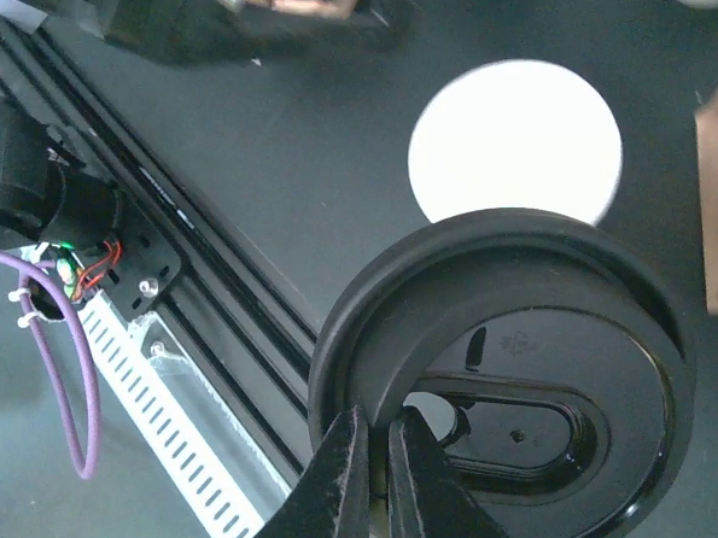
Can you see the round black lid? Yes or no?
yes
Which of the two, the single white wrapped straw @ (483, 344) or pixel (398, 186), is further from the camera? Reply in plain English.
I'd need a view that shows the single white wrapped straw, and this one doesn't.
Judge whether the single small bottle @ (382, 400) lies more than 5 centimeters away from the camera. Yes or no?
No single small bottle in view, so I can't say.
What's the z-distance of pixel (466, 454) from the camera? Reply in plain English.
Measured from the camera, pixel (466, 454) is 10.7 centimeters away.
